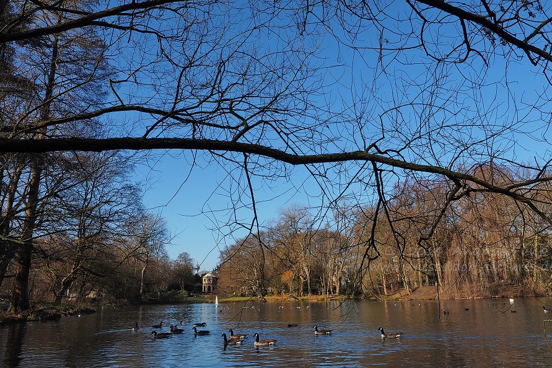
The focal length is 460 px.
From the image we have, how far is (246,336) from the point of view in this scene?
1667 centimetres

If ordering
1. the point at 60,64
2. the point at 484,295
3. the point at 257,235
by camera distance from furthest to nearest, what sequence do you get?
the point at 484,295 > the point at 60,64 > the point at 257,235

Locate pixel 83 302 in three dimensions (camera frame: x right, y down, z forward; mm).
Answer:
(-15624, 9582, 37332)

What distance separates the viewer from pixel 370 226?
9.43 ft

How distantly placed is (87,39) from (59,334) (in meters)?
14.1

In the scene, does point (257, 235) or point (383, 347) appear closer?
point (257, 235)

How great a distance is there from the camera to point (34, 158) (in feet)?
25.3

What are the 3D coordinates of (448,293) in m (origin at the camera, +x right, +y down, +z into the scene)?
(11.25, 7.12, 29.55)

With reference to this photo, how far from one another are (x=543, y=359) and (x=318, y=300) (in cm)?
3326

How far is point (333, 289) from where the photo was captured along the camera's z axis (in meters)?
4.21

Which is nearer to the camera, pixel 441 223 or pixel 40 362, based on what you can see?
pixel 441 223

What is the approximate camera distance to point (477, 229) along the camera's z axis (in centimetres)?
311

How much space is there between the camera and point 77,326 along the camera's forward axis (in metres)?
20.3

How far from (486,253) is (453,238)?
53.7 inches

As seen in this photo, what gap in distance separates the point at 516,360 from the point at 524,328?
565 cm

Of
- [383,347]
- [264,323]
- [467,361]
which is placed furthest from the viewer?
[264,323]

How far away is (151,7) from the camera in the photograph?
341 cm

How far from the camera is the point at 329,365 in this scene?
10.8 meters

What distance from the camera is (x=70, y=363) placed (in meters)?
11.2

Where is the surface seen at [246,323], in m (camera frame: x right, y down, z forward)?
(-1.43, 6.87, 22.50)

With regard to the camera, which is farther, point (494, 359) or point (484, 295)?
point (484, 295)

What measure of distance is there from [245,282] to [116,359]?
34.4 ft

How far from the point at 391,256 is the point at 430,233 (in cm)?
86
